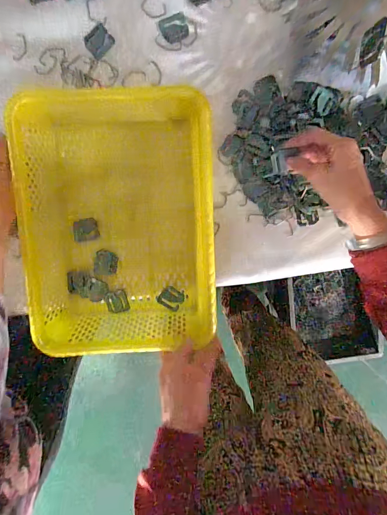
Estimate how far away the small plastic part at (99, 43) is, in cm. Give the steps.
Edges: (90, 30), (108, 52)
Physical size ~ 4.1 cm
Size in pixels = sqrt((108 - 90)**2 + (52 - 30)**2) = 28 px
Focal length ~ 330 px
Depth = focal length * physical size / size in pixels = 330 * 4.1 / 28 = 48.3 cm
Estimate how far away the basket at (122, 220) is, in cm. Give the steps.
Edges: (110, 87), (110, 353)
Physical size ~ 38.8 cm
Size in pixels = 353 - 87 = 266 px
Depth = focal length * physical size / size in pixels = 330 * 38.8 / 266 = 48.1 cm
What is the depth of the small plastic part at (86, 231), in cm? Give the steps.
Edges: (72, 230), (99, 230)
Physical size ~ 4.2 cm
Size in pixels = 99 - 72 = 27 px
Depth = focal length * physical size / size in pixels = 330 * 4.2 / 27 = 51.3 cm
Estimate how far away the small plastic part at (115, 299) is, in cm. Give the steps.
Edges: (113, 290), (120, 313)
Physical size ~ 3.9 cm
Size in pixels = sqrt((120 - 113)**2 + (313 - 290)**2) = 24 px
Depth = focal length * physical size / size in pixels = 330 * 3.9 / 24 = 53.6 cm
